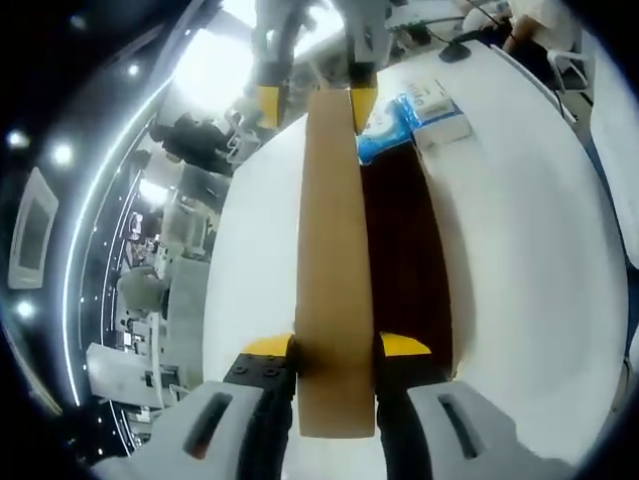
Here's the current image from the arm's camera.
- please estimate depth for the spot at pixel (333, 198)
A rough figure will do.
- Roughly 5 in
- Distance, the spot at pixel (204, 255) to the spot at pixel (217, 329)? A rough figure will do.
- Roughly 63 in
- depth from camera for the spot at pixel (227, 303)
A rough figure will do.
- Roughly 25 in
